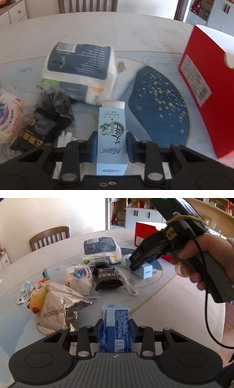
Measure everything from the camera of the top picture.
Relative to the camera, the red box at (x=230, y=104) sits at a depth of 15.1 centimetres.
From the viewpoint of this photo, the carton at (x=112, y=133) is 13.2 centimetres away.
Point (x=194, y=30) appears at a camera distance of 21.7 centimetres.
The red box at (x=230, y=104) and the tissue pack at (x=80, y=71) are 21.1 centimetres apart.
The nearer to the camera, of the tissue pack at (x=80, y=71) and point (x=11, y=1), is the tissue pack at (x=80, y=71).
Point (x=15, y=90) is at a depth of 16.9 centimetres.
